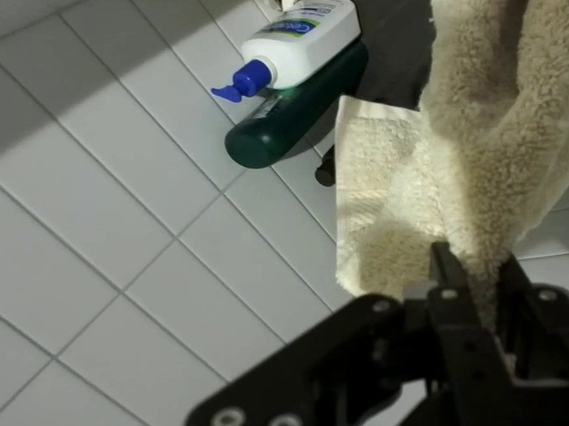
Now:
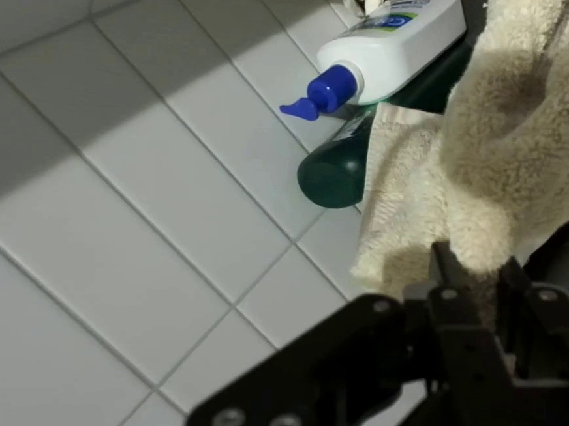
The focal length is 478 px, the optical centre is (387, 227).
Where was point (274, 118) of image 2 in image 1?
[207, 96]
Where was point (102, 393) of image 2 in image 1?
[83, 294]
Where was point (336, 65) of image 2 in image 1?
[255, 59]
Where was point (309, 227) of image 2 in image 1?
[234, 181]
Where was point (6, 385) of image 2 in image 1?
[16, 285]
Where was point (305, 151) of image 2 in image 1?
[231, 123]
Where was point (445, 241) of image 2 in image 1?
moved
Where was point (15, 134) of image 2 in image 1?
[7, 105]
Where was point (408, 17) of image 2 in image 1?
[312, 25]
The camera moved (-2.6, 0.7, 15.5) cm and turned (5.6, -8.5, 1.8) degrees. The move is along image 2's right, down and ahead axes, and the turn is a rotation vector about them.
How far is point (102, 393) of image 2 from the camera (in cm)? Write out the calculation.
Match in image 1: (83, 294)
Lens distortion: small
With the camera's turn undone = (83, 294) rotated by (-5.6, 8.5, -1.8) degrees = (173, 343)
Shift in x = 173 − 102 = 71 px
Pixels from centre = 173 − 387 = -214 px
Depth = (focal length × move right − pixels from centre × move ahead) ÷ shift = (478 × (-2.6) − (-214) × 15.5) ÷ 71 = (-1242.8 − (-3317)) ÷ 71 = 2074.2 ÷ 71 = 29.2 cm
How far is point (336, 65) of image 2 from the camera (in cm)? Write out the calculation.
Match in image 1: (255, 59)
Lens distortion: small
With the camera's turn undone = (255, 59) rotated by (-5.6, 8.5, -1.8) degrees = (327, 117)
Shift in y = 117 − 65 = 52 px
Pixels from centre = 117 − 227 = -110 px
Depth = (focal length × move down − pixels from centre × move ahead) ÷ shift = (478 × 0.7 − (-110) × 15.5) ÷ 52 = (334.6 − (-1705)) ÷ 52 = 2039.6 ÷ 52 = 39.2 cm
